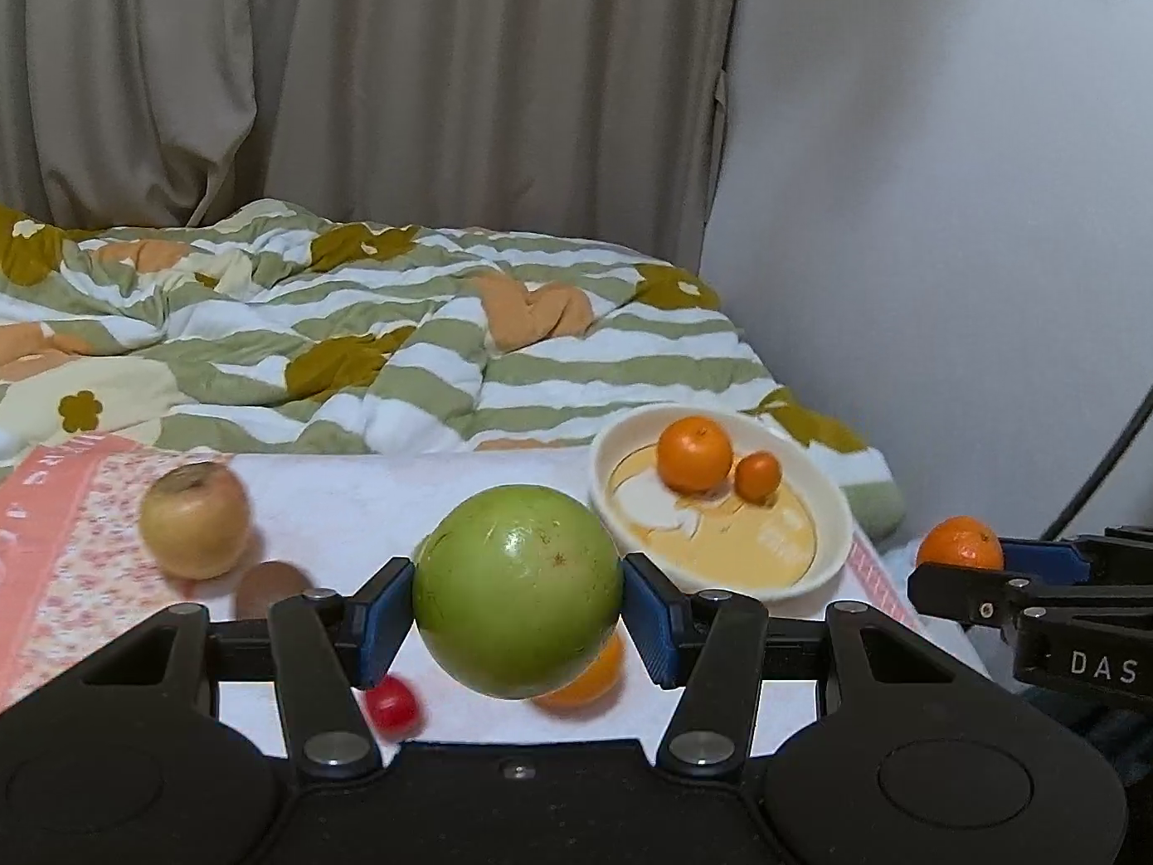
The direction the small red fruit at (393, 707) must move sideways to be horizontally centred in the image is right.
toward the small red fruit at (393, 707), the camera-relative depth direction for the green apple: farther
